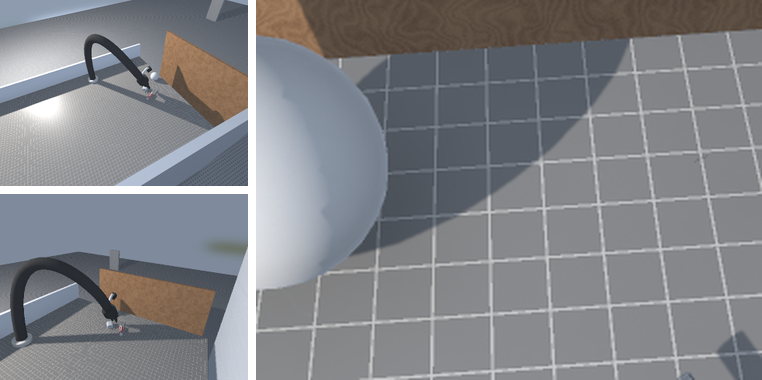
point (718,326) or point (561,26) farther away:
point (561,26)
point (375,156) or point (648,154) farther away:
point (648,154)
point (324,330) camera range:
21.3 centimeters
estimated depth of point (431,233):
22.7 centimeters
